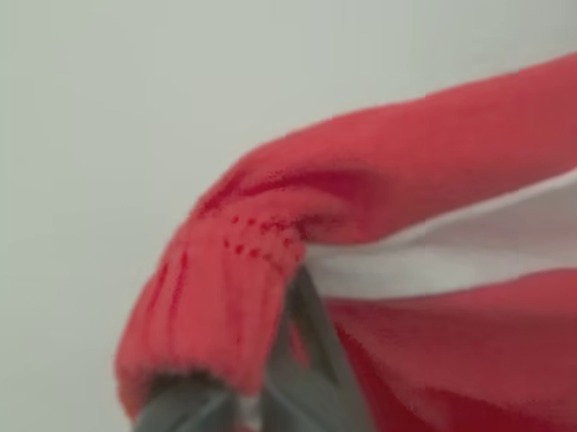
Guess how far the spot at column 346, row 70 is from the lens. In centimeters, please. 51.9 cm.
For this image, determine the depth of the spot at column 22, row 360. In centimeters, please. 38.9 cm.
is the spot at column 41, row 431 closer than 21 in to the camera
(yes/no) Yes.
